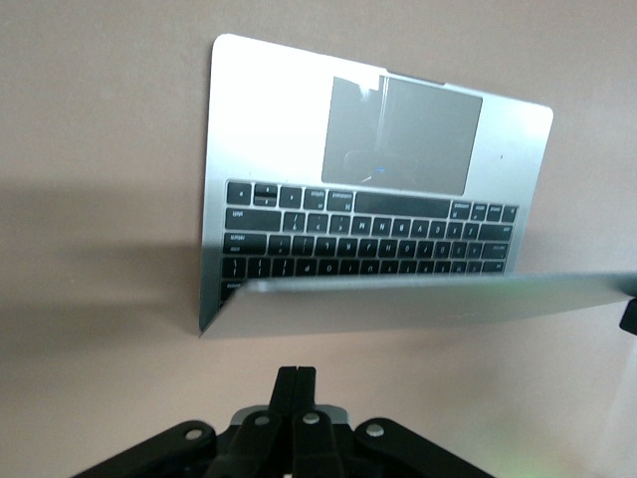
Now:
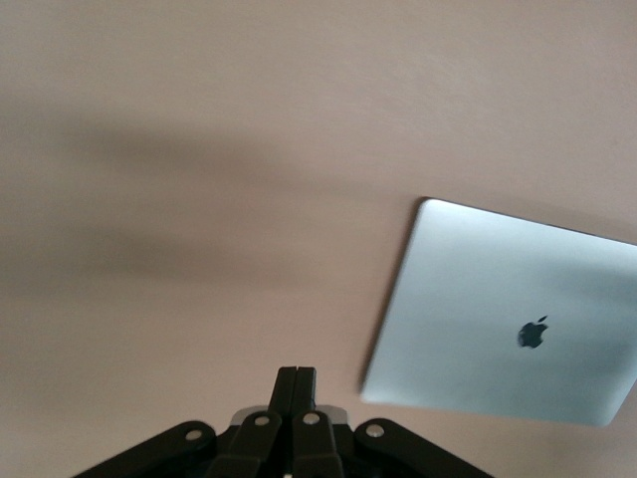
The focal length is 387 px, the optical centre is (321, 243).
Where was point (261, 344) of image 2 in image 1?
[31, 279]
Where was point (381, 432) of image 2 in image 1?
on the gripper
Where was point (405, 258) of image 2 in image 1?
[212, 126]
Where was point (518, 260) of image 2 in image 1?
[361, 120]
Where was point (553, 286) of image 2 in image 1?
[411, 152]
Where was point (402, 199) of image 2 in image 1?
[189, 43]
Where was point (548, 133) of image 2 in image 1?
out of view
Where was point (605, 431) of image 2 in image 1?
[503, 326]
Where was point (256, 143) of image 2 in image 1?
out of view
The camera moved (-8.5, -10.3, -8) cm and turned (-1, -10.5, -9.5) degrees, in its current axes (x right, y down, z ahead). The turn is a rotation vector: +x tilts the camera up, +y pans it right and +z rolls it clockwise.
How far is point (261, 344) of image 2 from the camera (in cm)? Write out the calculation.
In image 1: (31, 279)
Lens distortion: small
Without the rotation = (31, 279) rotated by (1, 10.5, 9.5) degrees = (128, 231)
Parallax in x = 128 - 261 = -133 px
Pixels from centre = 128 - 321 = -193 px
Depth = (focal length * move right - pixels from centre * move ahead) / parallax = (387 * (-8.5) - (-193) * (-8)) / (-133) = (-3289.5 - 1544) / (-133) = -4833.5 / (-133) = 36.3 cm
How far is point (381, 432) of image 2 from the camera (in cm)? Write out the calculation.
In image 1: it moves with the camera, so can't triangulate
Estimated depth: about 10.7 cm
